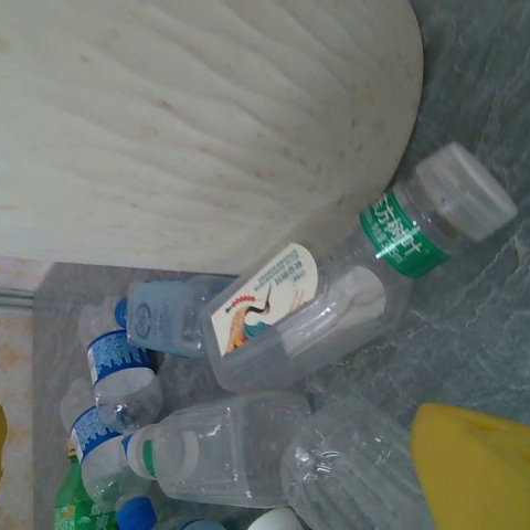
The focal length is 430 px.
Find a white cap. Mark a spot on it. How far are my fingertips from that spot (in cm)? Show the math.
Where the fingertips would meet: pixel (210, 423), depth ≈ 9.3 cm
White cap: pixel (463, 190), depth ≈ 16.4 cm
Forward = object depth - fingertip depth = 16.4 - 9.3 = 7.1 cm
Right of the fingertips ≈ 9.7 cm
Down from the fingertips ≈ -6.2 cm
Distance = √(forward² + right² + down²) = √(7.1² + 9.7² + (-6.2)²) = 13.5 cm
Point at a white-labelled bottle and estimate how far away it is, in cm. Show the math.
Position in the image: (300, 309)
Edges: (211, 363), (501, 187)
Span in pixels = √((501 - 211)² + (363 - 187)²) = 339 px
Actual span ≈ 16.2 cm
Depth = focal length · actual span / span in pixels = 430 · 16.2 / 339 = 20.5 cm
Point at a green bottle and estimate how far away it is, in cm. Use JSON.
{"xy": [77, 512], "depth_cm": 40.4}
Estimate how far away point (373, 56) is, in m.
0.20
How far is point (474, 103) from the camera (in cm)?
20.8
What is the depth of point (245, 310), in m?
0.23
